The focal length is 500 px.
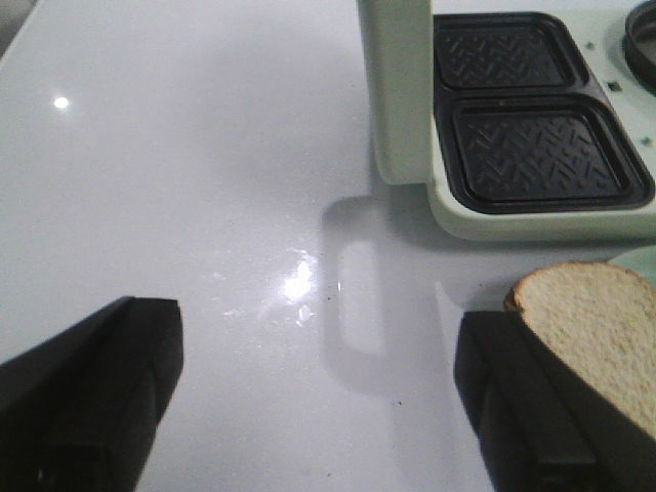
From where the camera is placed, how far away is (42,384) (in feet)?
0.242

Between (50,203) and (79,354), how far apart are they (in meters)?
0.398

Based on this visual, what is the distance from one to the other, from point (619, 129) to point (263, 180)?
0.282m

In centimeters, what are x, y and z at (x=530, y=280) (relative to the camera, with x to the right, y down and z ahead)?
(13.1, 3.7, 32.9)

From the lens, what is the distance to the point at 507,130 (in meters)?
0.389

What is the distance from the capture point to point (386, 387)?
12.75 inches

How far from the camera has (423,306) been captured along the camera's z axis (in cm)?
35.8

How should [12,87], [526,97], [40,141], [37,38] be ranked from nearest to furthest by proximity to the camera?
[526,97]
[40,141]
[12,87]
[37,38]

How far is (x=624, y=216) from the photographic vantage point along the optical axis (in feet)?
1.091

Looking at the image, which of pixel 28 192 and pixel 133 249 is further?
pixel 28 192

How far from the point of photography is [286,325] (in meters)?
0.354

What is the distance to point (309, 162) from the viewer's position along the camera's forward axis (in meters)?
0.452

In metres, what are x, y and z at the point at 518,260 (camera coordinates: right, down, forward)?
(0.142, 0.028, 0.379)

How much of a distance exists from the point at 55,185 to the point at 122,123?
8.9 cm

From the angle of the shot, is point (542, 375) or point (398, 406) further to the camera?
point (398, 406)

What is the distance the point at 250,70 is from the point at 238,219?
8.11 inches

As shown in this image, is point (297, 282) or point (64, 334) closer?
point (64, 334)

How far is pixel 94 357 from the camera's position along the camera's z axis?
87 mm

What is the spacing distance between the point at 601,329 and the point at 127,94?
1.544ft

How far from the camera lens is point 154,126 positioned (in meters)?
0.487

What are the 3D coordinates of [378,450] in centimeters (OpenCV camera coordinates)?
(3.0, 13.5, 30.1)

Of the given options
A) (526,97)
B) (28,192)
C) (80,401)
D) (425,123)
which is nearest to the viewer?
(80,401)

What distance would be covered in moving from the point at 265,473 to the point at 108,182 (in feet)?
0.921
